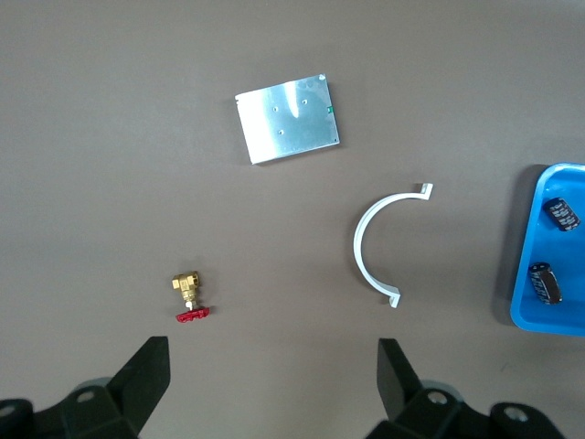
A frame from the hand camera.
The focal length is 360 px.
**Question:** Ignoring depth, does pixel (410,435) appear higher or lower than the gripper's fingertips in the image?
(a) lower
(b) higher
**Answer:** a

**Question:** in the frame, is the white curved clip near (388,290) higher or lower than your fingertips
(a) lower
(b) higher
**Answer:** b

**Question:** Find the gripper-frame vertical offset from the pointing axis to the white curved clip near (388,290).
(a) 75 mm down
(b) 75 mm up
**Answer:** a

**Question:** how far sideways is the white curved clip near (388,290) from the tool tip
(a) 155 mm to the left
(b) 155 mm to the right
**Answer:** b

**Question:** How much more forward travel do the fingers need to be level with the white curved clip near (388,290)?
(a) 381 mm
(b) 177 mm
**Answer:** a

